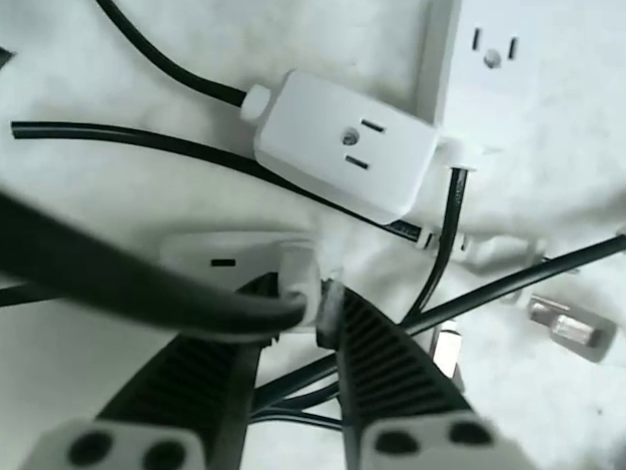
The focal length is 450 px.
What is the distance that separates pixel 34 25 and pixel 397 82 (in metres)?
0.112

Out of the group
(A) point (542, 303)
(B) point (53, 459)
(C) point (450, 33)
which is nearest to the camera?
(B) point (53, 459)

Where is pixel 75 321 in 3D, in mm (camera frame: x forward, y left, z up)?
(138, 72, -26)

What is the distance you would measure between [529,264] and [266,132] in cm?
9.5

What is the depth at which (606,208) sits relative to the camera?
0.150 metres

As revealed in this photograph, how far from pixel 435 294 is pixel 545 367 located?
0.045 m

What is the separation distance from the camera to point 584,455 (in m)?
0.151

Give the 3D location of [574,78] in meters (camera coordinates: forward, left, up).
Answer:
(0.148, -0.086, 0.052)

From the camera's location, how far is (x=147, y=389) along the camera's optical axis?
3.54 inches

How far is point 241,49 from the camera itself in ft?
0.462

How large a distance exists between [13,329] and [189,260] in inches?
2.25

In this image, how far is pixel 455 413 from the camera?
0.082m

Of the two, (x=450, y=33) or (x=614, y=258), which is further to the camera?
(x=614, y=258)

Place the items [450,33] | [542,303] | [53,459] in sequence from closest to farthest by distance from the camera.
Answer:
[53,459], [450,33], [542,303]

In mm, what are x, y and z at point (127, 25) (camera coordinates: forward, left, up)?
(134, 54, 62)

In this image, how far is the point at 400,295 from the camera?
0.477 feet

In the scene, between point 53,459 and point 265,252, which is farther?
point 265,252

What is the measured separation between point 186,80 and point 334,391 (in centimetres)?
10.3

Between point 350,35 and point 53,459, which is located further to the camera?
point 350,35

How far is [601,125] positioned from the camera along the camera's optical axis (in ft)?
0.490

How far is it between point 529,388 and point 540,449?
2.1 centimetres

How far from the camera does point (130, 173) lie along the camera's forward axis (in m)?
0.139

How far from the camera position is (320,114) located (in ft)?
0.402
